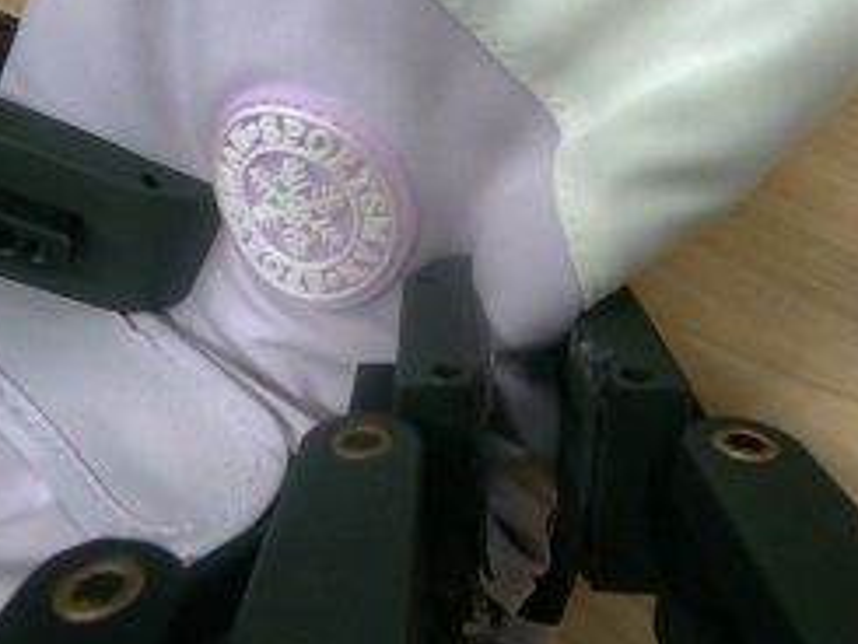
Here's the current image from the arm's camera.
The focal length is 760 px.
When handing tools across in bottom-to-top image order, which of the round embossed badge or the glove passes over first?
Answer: the round embossed badge
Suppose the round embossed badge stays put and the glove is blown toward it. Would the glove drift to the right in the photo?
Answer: no
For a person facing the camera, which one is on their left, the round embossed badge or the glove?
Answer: the glove
